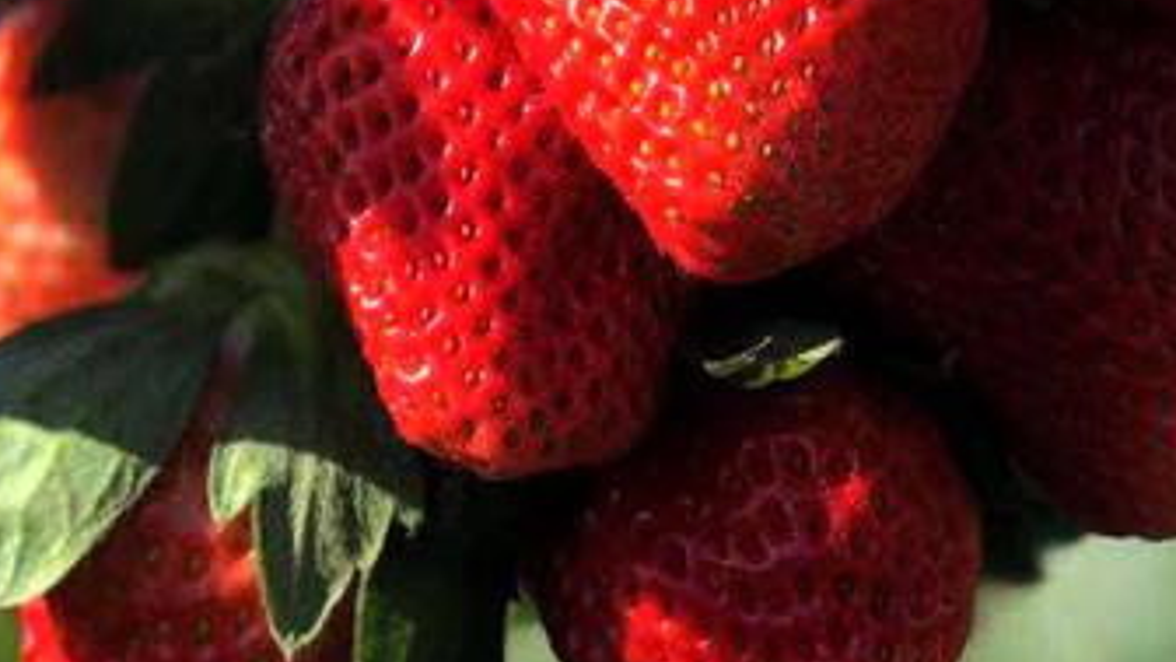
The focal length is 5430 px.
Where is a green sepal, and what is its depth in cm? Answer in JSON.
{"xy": [309, 460], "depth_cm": 41.3}
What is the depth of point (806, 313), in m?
0.416
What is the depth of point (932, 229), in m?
0.412
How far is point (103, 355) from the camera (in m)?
0.423
